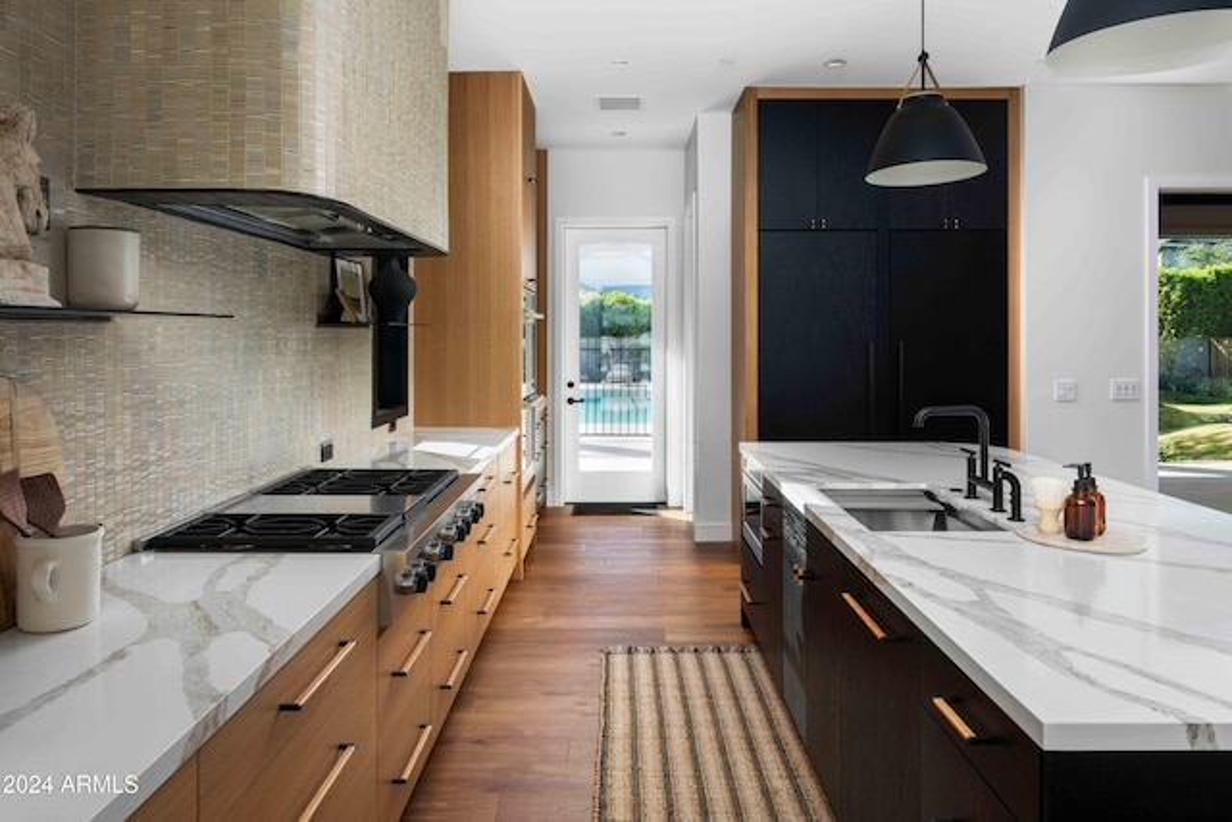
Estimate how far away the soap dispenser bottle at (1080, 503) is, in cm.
190.1
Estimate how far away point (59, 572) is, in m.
1.38
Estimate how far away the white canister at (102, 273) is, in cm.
166.2
